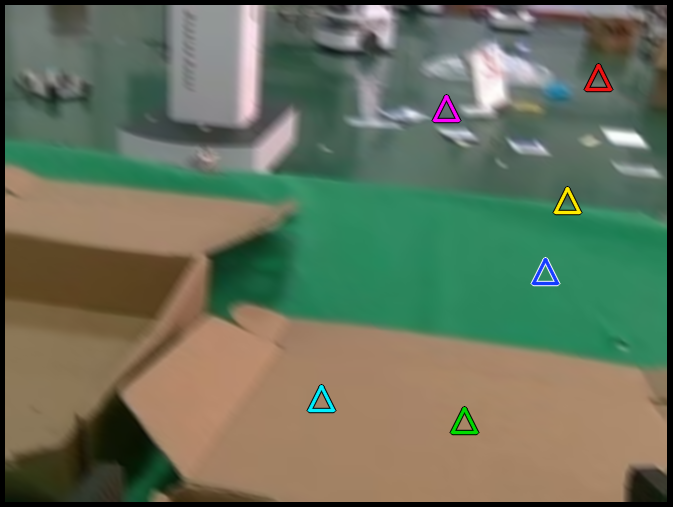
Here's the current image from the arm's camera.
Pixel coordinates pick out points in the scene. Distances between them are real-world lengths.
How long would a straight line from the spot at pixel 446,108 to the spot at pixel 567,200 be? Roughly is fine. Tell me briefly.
1.4 m
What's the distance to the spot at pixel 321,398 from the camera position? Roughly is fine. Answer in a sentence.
It's roughly 0.4 m from the lens.
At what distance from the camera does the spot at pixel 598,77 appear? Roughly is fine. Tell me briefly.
5.2 m from the camera.
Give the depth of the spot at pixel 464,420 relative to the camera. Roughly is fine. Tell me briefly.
Around 0.4 m.
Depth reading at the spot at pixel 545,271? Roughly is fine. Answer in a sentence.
The camera is 0.6 m from the spot at pixel 545,271.
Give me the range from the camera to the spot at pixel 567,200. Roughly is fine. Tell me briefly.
3.0 m or so.
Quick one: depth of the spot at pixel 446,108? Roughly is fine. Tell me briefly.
Roughly 4.2 m.
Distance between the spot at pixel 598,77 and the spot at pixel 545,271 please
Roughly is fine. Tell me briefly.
5.1 m
